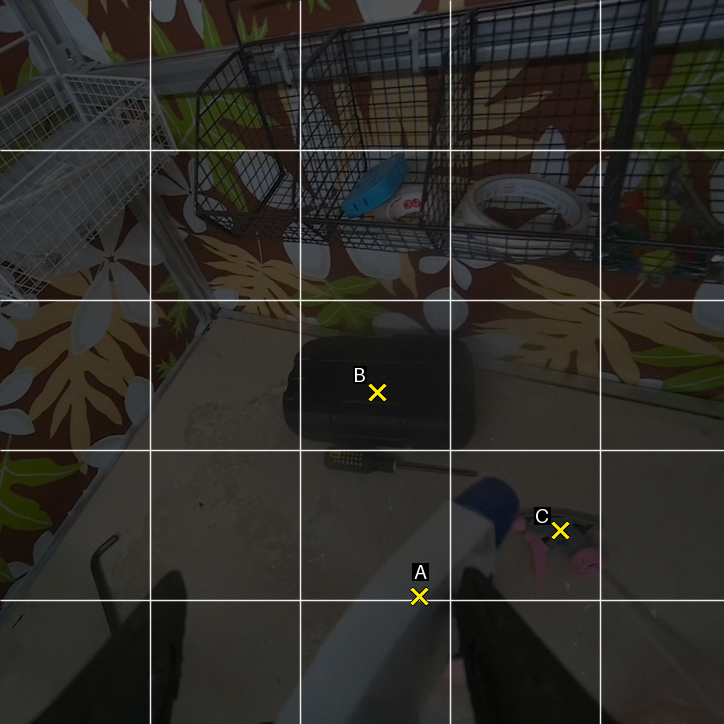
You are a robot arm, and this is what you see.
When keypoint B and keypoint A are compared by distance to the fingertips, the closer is keypoint A.
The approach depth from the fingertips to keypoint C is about 25.1 cm.
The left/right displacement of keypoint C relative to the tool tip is 25.5 cm right.
